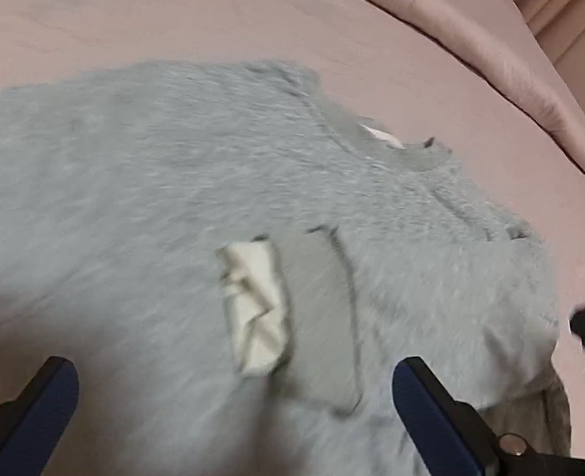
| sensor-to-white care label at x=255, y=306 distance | 7.3 in. |
